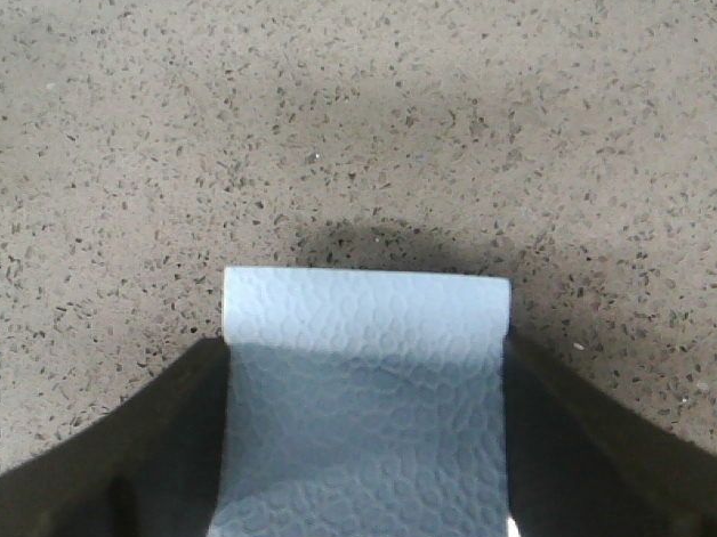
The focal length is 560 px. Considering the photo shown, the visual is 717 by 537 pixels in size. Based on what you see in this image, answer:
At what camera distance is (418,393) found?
11.3 centimetres

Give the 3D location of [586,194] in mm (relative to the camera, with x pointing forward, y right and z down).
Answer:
(177, 72, -24)

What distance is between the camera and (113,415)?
8.4 cm

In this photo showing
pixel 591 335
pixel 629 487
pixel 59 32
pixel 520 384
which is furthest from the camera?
pixel 59 32

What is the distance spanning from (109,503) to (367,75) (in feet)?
0.506

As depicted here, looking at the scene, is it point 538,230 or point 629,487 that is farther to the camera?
point 538,230

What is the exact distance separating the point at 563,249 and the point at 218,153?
0.116 metres

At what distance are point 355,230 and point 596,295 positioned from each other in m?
0.077

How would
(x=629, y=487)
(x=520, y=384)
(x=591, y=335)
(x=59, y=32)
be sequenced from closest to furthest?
(x=629, y=487) → (x=520, y=384) → (x=591, y=335) → (x=59, y=32)

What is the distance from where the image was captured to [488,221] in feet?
0.584

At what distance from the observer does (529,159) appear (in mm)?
180

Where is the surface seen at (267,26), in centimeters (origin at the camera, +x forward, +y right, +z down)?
(19.1, -3.1, -8.3)

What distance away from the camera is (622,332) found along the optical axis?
172 millimetres

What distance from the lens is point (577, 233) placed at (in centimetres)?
17.6

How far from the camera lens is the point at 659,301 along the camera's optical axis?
0.565 feet

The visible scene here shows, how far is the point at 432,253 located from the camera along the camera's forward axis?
178 millimetres

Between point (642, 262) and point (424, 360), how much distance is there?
0.098m

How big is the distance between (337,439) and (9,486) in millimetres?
59

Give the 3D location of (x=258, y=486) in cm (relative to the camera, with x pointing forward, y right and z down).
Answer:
(11.1, -1.9, 4.2)

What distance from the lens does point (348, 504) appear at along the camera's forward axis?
0.360 ft

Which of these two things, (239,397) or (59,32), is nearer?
(239,397)

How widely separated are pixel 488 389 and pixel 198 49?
0.150 m
